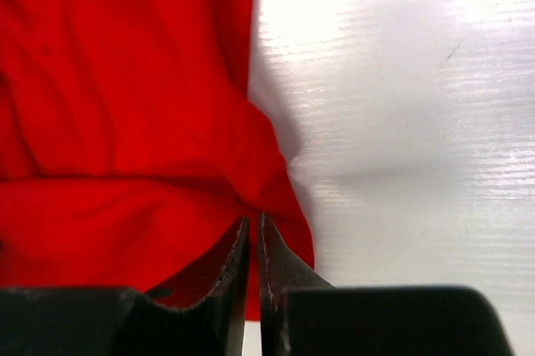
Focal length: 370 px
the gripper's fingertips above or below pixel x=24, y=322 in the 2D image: above
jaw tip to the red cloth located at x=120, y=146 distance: 4.0in
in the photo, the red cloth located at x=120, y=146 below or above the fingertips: above
